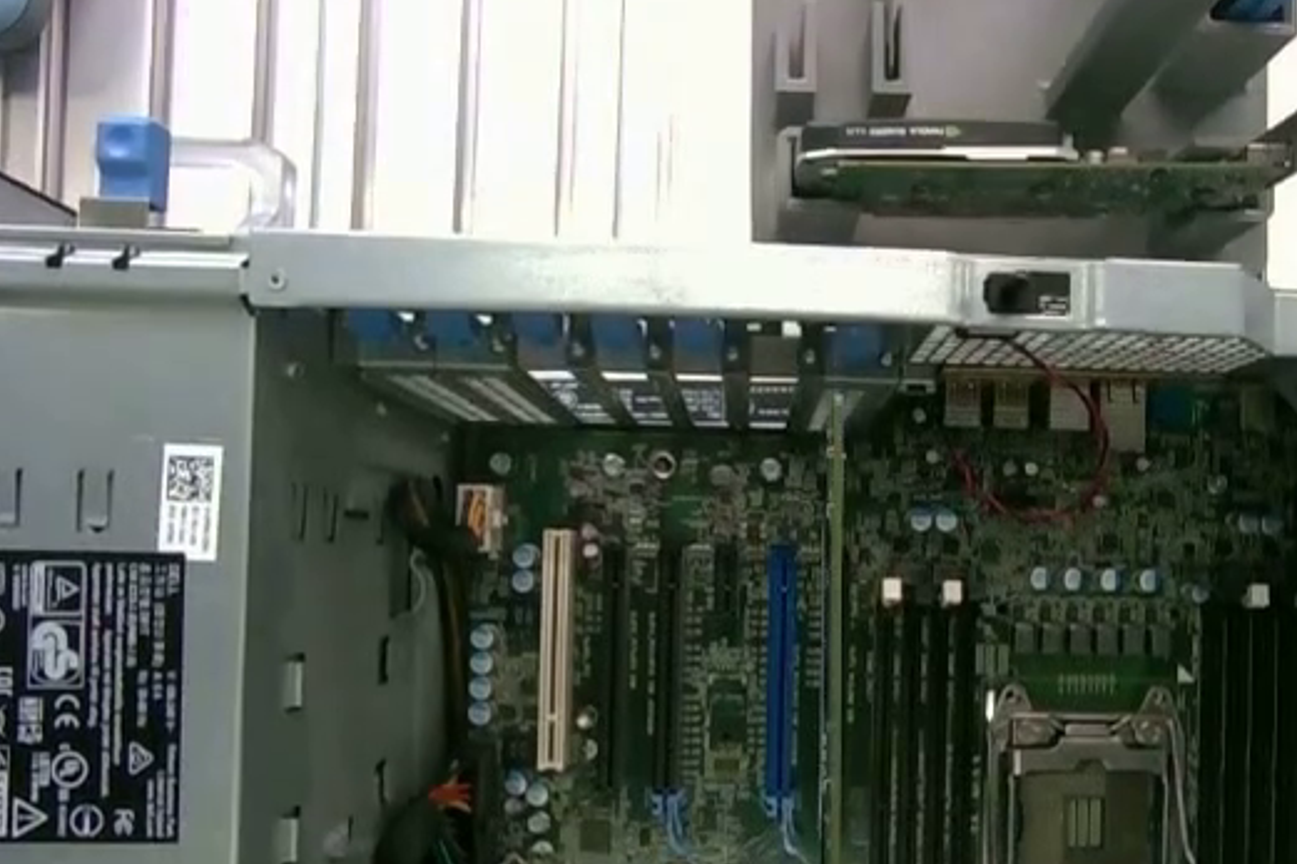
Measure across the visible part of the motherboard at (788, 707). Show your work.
Real size ~ 31.1 cm
Edge pixels: (466, 703), (1295, 715)
Size in the image = sqrt((1295 - 466)**2 + (715 - 703)**2) = 829 px
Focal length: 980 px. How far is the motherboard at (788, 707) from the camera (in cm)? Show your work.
Distance = focal length * real size / size in the image = 980 * 31.1 / 829 = 36.8 cm
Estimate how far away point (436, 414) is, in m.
0.34
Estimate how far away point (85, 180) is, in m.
0.38
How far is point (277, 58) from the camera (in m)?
0.38
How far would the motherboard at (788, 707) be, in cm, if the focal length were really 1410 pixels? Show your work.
Distance = focal length * real size / size in the image = 1410 * 31.1 / 829 = 52.9 cm
